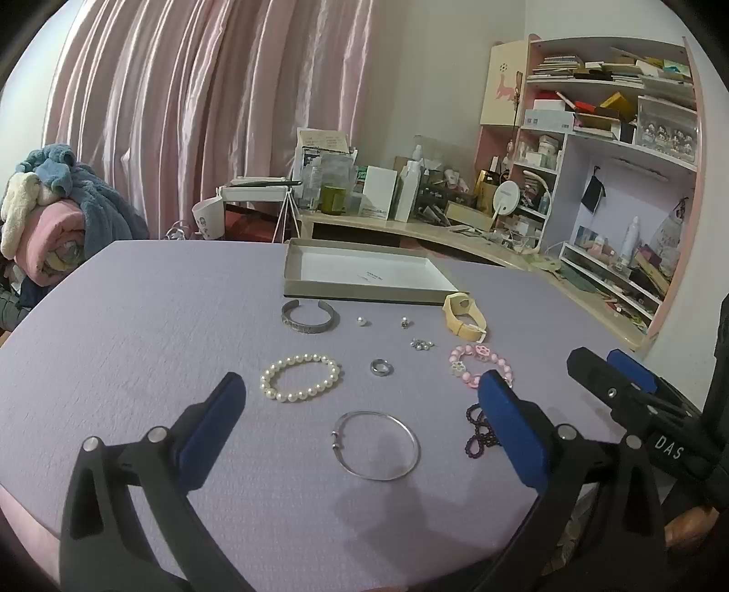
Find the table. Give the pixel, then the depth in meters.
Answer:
[137, 319], 0.269 meters

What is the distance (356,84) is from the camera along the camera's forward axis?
92.3cm

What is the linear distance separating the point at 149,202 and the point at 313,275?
102.6 centimetres

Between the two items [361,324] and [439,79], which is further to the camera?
[439,79]

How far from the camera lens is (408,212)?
101.8 cm

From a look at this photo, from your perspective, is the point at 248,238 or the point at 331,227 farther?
the point at 331,227

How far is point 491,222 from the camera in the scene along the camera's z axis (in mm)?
1134

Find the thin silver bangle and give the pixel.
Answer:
(376, 445)

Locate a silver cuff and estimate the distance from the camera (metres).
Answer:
(309, 316), 0.352 metres

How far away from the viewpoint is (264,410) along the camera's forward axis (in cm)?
21.4

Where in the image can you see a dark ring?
(381, 367)

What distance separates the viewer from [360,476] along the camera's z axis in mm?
176

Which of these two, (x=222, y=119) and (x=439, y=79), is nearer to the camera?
(x=222, y=119)

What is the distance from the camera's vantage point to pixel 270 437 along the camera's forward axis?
0.632 ft

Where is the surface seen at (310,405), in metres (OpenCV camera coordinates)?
(-0.046, 0.094, 0.230)

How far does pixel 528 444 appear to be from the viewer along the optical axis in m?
0.066

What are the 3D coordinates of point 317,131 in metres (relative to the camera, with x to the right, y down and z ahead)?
(-0.173, -0.627, 0.911)

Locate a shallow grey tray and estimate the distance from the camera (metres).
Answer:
(315, 287), 0.385 metres

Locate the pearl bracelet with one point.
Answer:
(301,377)

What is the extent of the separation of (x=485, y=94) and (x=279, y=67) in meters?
1.065

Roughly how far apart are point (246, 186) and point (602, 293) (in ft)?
4.252

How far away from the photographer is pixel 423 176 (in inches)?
45.05

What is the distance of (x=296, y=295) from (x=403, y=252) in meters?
0.286
